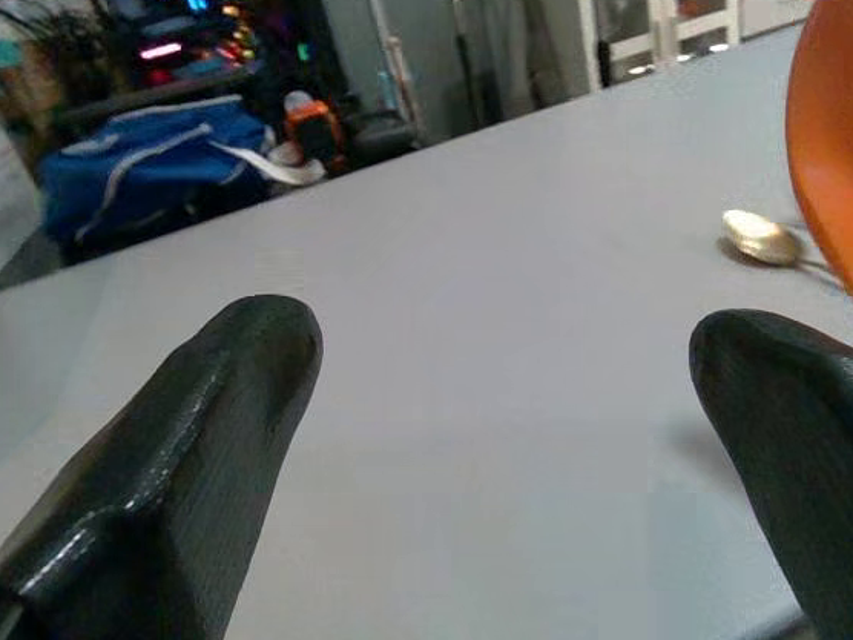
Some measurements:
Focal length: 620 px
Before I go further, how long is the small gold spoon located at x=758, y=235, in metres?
0.055 metres
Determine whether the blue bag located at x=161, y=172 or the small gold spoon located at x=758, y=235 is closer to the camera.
The small gold spoon
